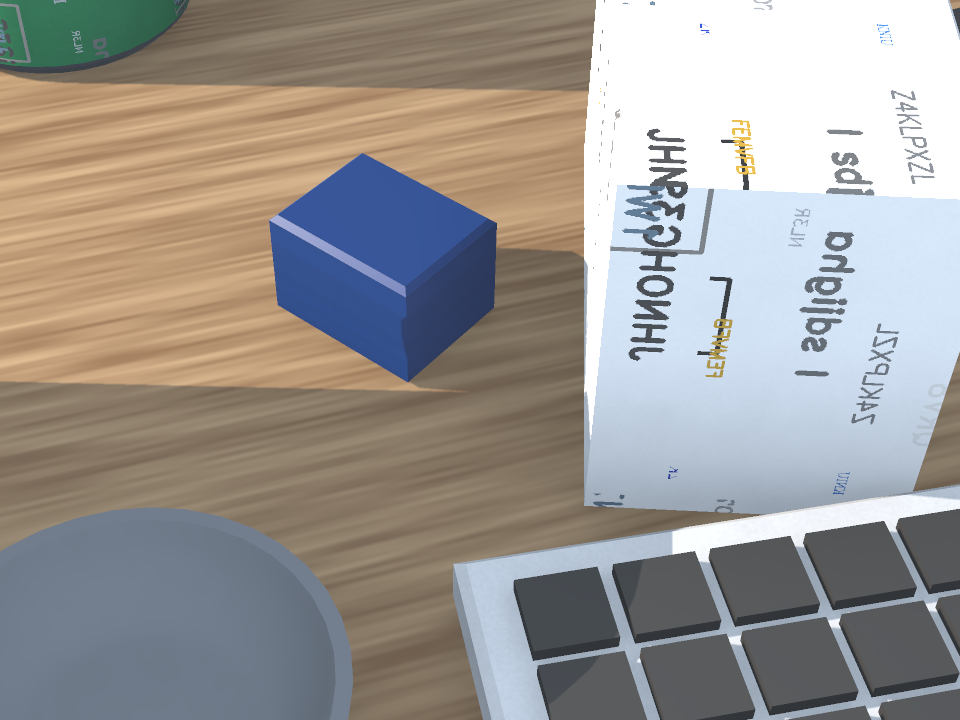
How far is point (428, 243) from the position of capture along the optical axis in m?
0.337

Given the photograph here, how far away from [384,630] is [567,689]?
0.145 feet

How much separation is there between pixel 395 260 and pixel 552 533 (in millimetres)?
67

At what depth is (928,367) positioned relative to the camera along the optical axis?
0.289 meters

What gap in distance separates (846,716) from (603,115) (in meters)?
0.126

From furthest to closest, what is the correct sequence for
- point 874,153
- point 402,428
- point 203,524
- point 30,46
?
point 30,46 → point 402,428 → point 203,524 → point 874,153

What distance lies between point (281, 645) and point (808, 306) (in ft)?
0.374

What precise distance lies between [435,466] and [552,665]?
6.7 cm

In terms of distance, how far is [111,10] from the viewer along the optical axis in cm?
41.6

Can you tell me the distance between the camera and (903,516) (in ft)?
1.000

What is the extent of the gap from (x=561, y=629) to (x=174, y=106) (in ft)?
0.667

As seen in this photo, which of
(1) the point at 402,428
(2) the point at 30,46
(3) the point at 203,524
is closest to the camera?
(3) the point at 203,524

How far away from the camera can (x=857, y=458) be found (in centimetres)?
30.8

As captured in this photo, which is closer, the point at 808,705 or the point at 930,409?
the point at 808,705

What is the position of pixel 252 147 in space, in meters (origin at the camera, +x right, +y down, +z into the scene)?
(-0.059, -0.055, 0.406)

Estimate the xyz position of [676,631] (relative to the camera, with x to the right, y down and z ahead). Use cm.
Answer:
(3.6, 4.9, 28.3)

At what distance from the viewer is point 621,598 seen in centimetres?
28.9

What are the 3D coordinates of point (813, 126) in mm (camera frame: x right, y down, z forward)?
(58, -41, 273)

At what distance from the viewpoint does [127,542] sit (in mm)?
295

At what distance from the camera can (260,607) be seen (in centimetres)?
29.1

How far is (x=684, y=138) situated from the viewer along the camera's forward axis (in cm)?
27.0

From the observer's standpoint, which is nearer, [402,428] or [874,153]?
[874,153]
